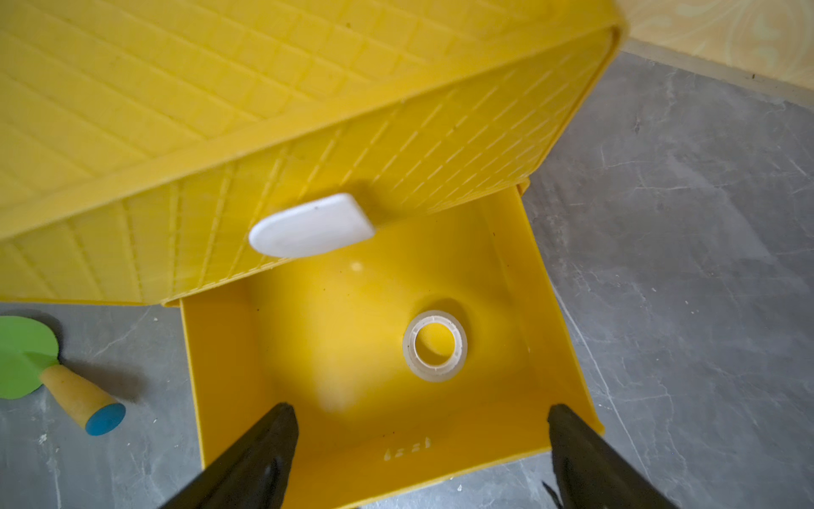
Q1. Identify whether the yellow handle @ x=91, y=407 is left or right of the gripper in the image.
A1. left

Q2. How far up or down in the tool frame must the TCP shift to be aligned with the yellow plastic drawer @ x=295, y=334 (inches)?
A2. down by 1.8in

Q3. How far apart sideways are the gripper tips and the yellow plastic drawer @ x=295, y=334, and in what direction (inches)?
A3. left by 3.3in

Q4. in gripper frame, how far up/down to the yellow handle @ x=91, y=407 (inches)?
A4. down by 5.0in

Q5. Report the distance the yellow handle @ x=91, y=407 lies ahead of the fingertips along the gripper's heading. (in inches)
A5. approximately 3.9in

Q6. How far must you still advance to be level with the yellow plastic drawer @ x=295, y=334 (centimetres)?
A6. approximately 9.0cm

